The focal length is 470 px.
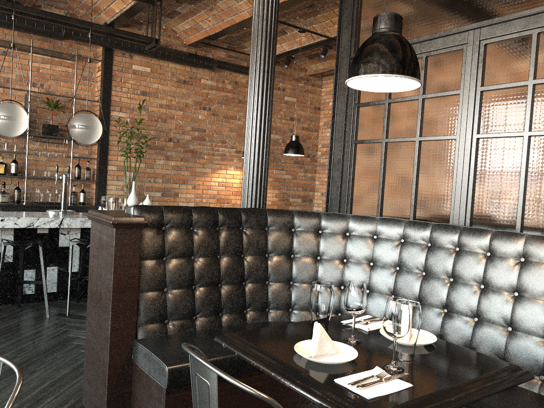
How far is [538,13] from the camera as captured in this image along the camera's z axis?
8.93 feet

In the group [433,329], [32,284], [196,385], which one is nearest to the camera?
[196,385]

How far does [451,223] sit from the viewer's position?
3.15 m

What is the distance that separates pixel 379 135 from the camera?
370 cm

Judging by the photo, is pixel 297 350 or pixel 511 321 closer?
pixel 297 350

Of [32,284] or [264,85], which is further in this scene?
[32,284]

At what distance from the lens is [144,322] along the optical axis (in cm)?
256

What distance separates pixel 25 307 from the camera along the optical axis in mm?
4662

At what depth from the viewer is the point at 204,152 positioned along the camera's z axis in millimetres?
7789

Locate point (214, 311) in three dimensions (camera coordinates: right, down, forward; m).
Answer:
(-0.34, 0.64, 2.81)

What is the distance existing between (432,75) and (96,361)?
2.84 metres

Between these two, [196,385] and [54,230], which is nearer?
[196,385]

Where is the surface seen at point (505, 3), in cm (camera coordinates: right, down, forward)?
(145, -124, 292)

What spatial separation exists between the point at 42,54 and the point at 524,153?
634 centimetres

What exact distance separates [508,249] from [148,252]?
6.23ft

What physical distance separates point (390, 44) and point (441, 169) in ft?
5.72

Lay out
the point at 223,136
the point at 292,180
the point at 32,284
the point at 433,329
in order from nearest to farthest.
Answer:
the point at 433,329, the point at 32,284, the point at 223,136, the point at 292,180

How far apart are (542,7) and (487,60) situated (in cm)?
40

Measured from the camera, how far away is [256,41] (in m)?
3.56

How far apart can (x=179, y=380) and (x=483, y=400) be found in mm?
1340

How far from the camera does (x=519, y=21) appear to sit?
2820mm

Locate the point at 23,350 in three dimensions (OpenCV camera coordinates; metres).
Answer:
(-1.88, 1.10, 3.55)

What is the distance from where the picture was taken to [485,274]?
246 cm
